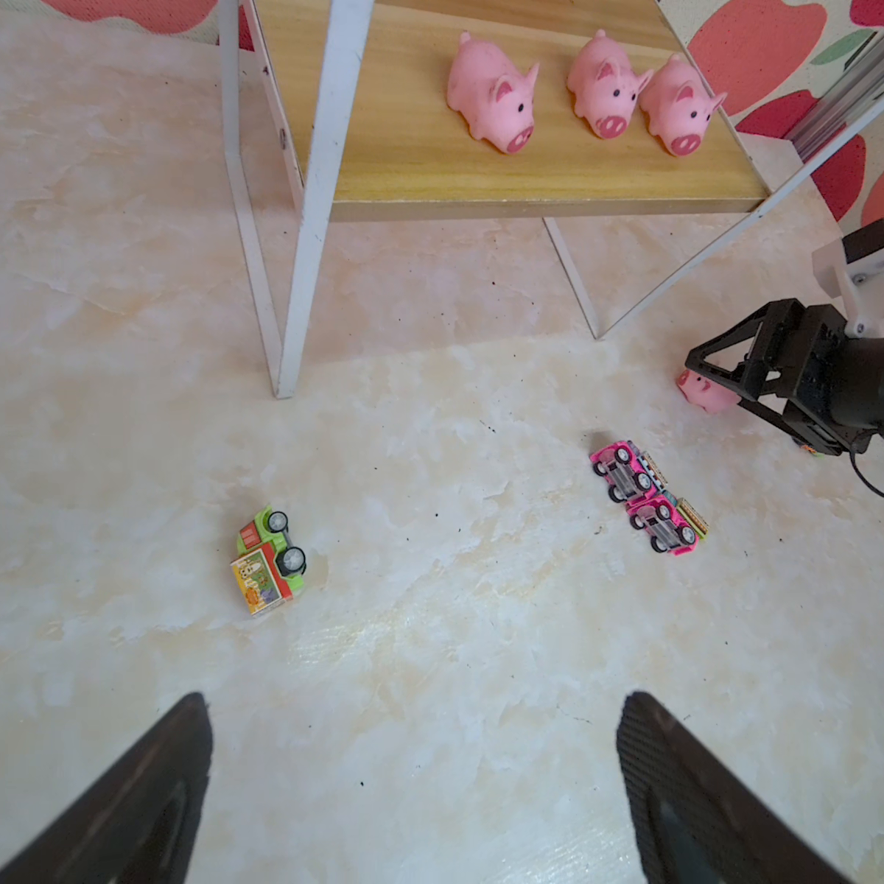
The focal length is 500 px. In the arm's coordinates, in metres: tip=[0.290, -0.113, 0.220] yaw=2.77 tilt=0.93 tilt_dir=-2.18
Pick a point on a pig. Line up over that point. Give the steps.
Pig: at (490, 93)
Where the gripper would land: (307, 687)
Offset right in the image ~ 0.042 m
Offset up in the image ~ 0.228 m
Image right, in the arm's axes = (cos(yaw), sin(yaw)) = (cos(2.77), sin(2.77)) = (-0.932, 0.363)
Image up, in the arm's axes = (-sin(yaw), cos(yaw)) = (-0.363, -0.932)
Move = offset right * image right + offset up * image up = 0.042 * (-0.932, 0.363) + 0.228 * (-0.363, -0.932) = (-0.122, -0.197) m
New position = tip + move = (0.290, -0.113) + (-0.122, -0.197) = (0.168, -0.310) m
Length of the move = sqrt((-0.122)**2 + (-0.197)**2) = 0.232 m
Lined up before moving (within 0.02 m)? 0.232 >= 0.02, so no
